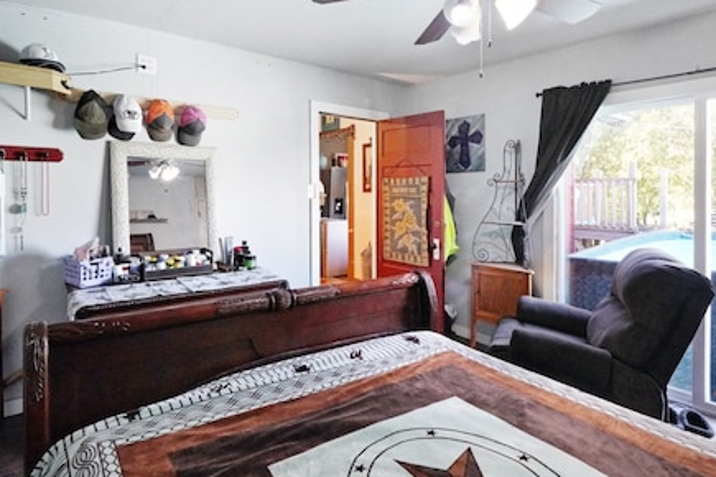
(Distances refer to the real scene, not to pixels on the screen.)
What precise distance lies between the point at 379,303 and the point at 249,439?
0.99 metres

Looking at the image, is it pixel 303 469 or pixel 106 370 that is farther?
pixel 106 370

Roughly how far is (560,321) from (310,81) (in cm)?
265

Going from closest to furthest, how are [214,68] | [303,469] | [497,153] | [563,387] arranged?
1. [303,469]
2. [563,387]
3. [214,68]
4. [497,153]

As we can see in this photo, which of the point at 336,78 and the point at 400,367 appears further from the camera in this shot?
the point at 336,78

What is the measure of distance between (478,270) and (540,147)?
43.2 inches

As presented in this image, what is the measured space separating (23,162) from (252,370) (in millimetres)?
1976

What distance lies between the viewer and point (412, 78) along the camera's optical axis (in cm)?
409

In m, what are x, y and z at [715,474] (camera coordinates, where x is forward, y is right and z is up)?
(1.17, 0.87, -0.57)

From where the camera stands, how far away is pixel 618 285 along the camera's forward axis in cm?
252

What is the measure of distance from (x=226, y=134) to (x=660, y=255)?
2.86m

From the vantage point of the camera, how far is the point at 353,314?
199 centimetres

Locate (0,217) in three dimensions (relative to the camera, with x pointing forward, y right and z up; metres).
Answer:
(2.27, -2.02, 0.12)

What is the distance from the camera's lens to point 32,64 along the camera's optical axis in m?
2.19

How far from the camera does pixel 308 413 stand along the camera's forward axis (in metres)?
1.34

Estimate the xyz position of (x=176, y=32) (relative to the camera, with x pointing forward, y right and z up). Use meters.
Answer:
(2.76, -1.27, 1.45)

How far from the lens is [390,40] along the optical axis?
300cm

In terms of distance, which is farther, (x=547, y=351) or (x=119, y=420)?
(x=547, y=351)

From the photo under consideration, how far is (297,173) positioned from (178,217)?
3.54 feet

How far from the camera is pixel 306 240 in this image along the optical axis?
369cm

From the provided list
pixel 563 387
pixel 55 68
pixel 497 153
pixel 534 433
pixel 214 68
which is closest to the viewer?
pixel 534 433

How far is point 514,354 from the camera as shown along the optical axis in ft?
7.89

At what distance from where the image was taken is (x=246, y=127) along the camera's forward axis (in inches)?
128
